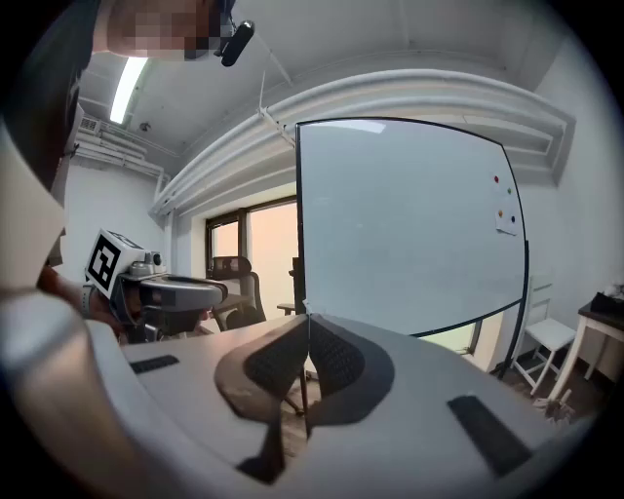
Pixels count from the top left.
**What distance separates pixel column 346, row 280 from the camera?
(A) 32.6 cm
(B) 48.6 cm
(C) 21.9 cm**
(B)

**What distance separates pixel column 214, row 143 from the camera?
(A) 90.4 cm
(B) 47.6 cm
(C) 25.1 cm**
(A)

**What distance separates pixel column 233, row 239 from the camera?
(A) 418.2 cm
(B) 192.3 cm**
(B)

**What distance separates pixel column 349, row 296 from the camera?
(A) 48.1 cm
(B) 28.6 cm
(C) 17.0 cm**
(A)

**What distance separates pixel column 214, row 163 from the camera?
(A) 62.3 cm
(B) 35.5 cm
(C) 20.3 cm
(D) 109.2 cm**
(D)

